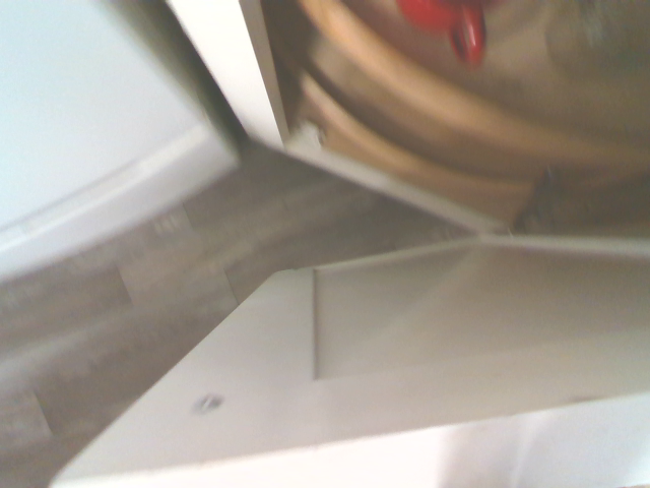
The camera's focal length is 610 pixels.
Operator: Please tell me the depth of the spot at <459, 77> as seen from the camera. In meters, please. Answer in a sentence.
Robot: The z-distance from the camera to the spot at <459, 77> is 0.482 m.
Operator: Give me the depth of the spot at <371, 112>. In meters, please. Answer in a sentence.
Robot: The picture puts the spot at <371, 112> at a depth of 0.783 m.
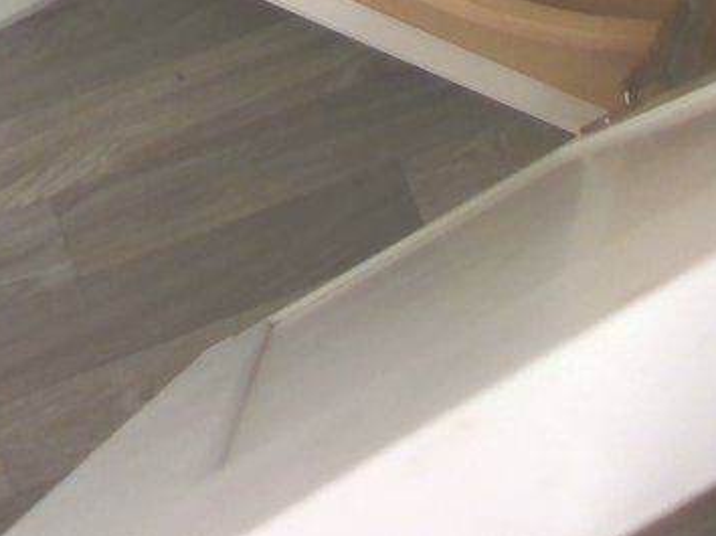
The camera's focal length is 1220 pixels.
Operator: Please tell me the depth of the spot at <280, 15> as seen from the camera. In meters, please. Answer in a sentence.
Robot: The z-distance from the camera to the spot at <280, 15> is 0.924 m.
Operator: Give me the depth of the spot at <83, 282>. In meters, please. Answer in a sentence.
Robot: The picture puts the spot at <83, 282> at a depth of 0.922 m.
